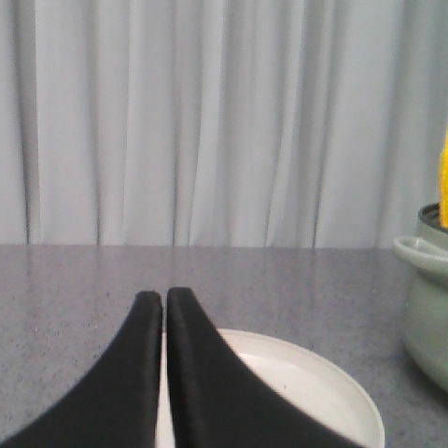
distance from fingertips to the white plate ... 28.8 cm
distance from fingertips to the pale green electric pot ... 30.8 cm
